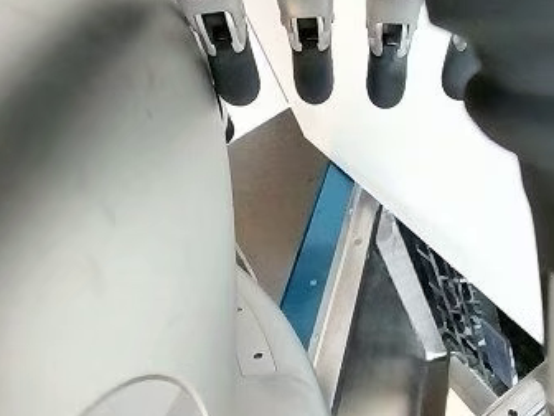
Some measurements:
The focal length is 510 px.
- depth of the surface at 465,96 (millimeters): 64
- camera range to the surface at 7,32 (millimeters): 106
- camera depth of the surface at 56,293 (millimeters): 83
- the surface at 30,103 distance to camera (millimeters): 97
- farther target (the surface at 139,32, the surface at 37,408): surface at 139,32
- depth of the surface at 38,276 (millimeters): 82
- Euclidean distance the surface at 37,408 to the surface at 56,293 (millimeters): 17
